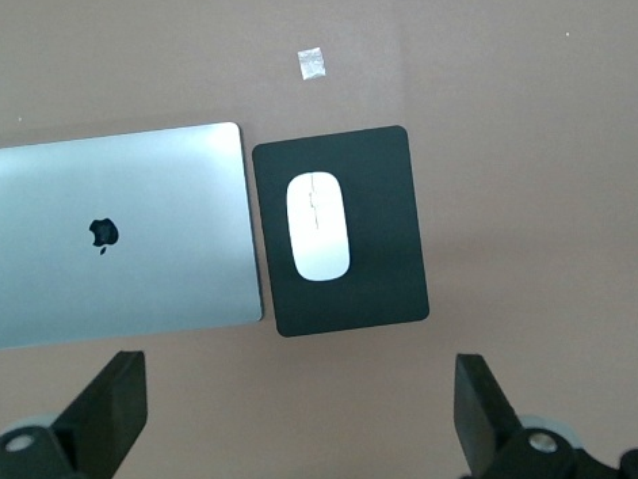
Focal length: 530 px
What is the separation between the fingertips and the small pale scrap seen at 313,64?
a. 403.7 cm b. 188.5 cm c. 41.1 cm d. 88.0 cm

c

